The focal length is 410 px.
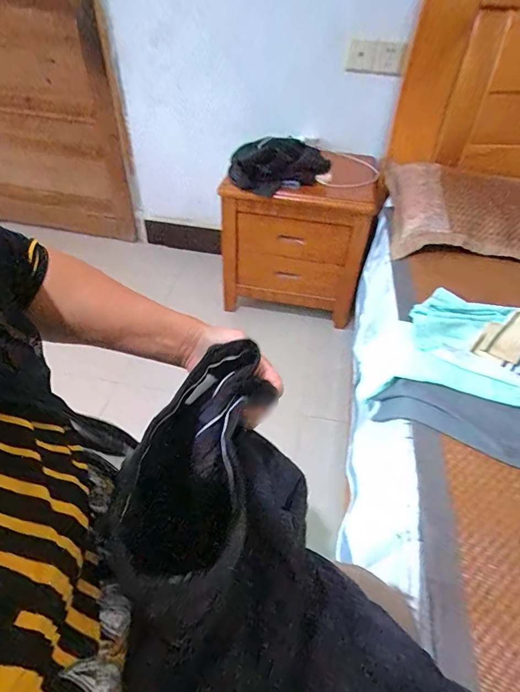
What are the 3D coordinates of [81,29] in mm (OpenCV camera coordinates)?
(-662, -1178, 1509)

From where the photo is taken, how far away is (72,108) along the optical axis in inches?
65.60

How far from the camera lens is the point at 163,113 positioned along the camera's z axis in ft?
5.469

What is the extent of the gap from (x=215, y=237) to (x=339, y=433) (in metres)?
1.062

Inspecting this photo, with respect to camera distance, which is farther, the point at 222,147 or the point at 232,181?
the point at 222,147

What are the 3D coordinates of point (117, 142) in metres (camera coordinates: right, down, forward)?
(-0.618, -0.882, 1.755)

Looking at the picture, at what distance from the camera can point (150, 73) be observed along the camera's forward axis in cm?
155.6

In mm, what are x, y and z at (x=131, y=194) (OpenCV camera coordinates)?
(-597, -707, 1892)

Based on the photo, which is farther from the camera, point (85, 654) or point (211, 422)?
point (211, 422)

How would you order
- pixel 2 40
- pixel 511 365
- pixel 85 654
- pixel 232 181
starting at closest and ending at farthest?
pixel 85 654 → pixel 511 365 → pixel 232 181 → pixel 2 40

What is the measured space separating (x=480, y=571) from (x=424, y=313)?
1.581ft

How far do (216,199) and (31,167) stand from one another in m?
0.837

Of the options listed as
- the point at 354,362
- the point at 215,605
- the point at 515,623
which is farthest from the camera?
the point at 354,362

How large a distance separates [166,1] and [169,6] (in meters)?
0.019

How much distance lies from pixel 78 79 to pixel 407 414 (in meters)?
1.778

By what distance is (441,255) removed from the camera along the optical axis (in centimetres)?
102.3

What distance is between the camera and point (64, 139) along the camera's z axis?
174.3 cm

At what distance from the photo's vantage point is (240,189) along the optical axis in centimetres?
131.4

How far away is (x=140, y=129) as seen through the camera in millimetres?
1719

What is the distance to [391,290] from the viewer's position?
3.483 ft

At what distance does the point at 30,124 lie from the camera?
1709 mm

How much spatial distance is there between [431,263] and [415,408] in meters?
0.496

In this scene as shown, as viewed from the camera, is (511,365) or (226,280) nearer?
(511,365)
